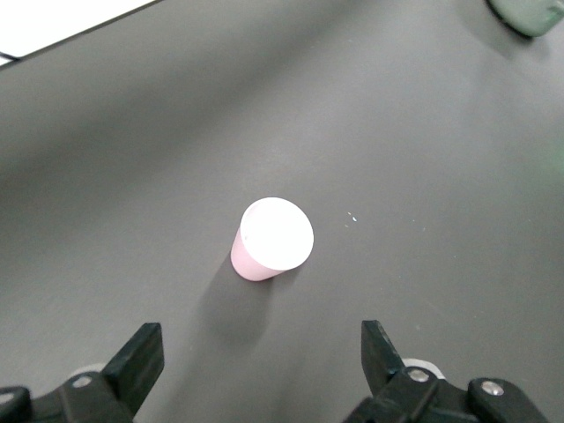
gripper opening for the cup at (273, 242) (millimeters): 88
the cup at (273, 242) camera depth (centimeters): 33.0
